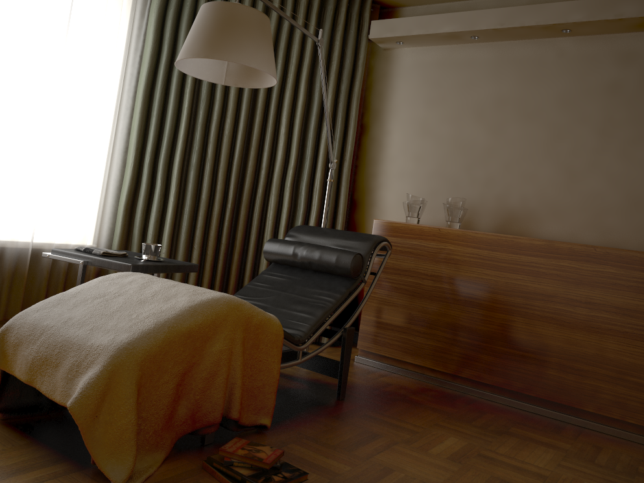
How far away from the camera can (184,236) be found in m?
3.76

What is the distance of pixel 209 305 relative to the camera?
200cm

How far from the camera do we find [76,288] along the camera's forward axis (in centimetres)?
218

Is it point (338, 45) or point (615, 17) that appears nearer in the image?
point (615, 17)

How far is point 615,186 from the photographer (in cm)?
327

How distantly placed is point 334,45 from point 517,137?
1403mm

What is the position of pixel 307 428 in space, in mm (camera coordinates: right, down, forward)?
(-60, 741, 2366)

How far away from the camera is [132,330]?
182cm

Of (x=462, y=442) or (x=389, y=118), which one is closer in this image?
(x=462, y=442)

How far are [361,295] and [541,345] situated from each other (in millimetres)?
1404

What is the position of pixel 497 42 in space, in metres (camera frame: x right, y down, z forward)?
(1.16, -1.31, 3.68)

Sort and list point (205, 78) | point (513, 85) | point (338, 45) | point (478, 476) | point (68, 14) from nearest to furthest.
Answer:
1. point (478, 476)
2. point (205, 78)
3. point (68, 14)
4. point (513, 85)
5. point (338, 45)

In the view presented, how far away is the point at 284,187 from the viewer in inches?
156

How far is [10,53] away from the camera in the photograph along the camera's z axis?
10.0ft

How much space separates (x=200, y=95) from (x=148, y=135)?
0.43 m

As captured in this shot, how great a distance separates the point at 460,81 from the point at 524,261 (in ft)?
4.55

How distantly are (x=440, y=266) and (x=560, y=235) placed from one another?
2.46 ft

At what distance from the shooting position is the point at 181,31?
3702mm

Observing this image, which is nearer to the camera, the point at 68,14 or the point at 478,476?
the point at 478,476

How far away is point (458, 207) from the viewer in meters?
3.45

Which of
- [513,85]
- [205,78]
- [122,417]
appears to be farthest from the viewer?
[513,85]

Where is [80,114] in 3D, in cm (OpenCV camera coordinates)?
(-149, -78, 348)

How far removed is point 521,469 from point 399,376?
1224 mm
